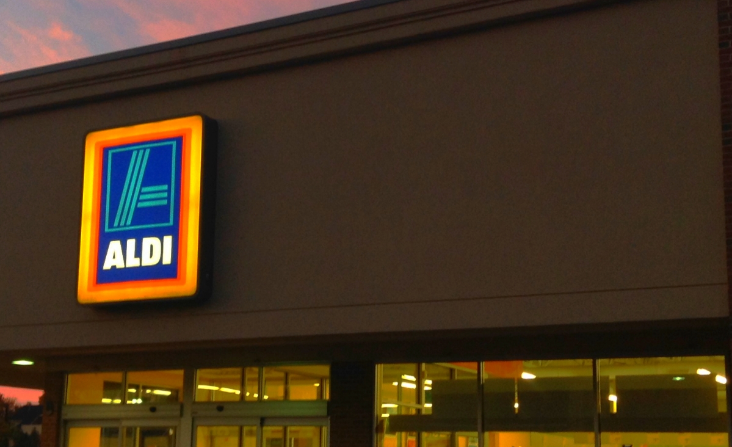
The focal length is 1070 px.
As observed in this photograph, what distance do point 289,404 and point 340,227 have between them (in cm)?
427

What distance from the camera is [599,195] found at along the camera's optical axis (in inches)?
498

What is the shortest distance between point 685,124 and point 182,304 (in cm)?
717

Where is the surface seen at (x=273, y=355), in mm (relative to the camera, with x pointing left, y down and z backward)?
(1491, 2127, -17127)

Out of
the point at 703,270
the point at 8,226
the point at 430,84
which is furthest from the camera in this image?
the point at 8,226

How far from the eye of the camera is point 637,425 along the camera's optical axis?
47.5 feet

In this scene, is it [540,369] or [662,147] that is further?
[540,369]

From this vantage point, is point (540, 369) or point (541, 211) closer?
point (541, 211)

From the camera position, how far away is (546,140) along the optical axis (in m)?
13.1

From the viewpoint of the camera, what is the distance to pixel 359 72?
14.7 metres

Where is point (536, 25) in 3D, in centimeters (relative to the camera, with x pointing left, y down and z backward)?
(-214, -249, -1360)

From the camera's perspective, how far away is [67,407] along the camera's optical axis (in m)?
19.6

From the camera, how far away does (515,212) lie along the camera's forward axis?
13.1 metres

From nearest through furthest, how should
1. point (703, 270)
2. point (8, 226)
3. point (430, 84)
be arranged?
point (703, 270), point (430, 84), point (8, 226)

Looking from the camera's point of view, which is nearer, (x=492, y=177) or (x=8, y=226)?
(x=492, y=177)

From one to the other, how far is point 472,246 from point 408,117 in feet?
6.71

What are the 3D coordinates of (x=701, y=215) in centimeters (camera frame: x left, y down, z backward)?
(-373, -8, -1202)

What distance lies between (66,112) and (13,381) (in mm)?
9678

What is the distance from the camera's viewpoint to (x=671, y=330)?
14276 mm

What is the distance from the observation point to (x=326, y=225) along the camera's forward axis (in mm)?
14372

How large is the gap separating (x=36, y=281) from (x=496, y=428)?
7332 mm

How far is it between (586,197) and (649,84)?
59.1 inches

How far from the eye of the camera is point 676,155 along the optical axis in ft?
40.5
